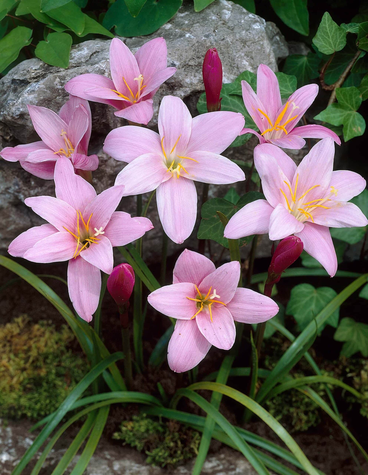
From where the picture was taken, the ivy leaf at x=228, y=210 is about 11.5 in away.
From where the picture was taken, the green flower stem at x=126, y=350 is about 11.5 in away.
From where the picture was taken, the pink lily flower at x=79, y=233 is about 9.8 in away.
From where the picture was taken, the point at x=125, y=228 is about 9.5 in away.
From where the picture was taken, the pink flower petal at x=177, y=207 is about 9.6 in away.
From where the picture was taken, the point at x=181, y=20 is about 13.2 in away.
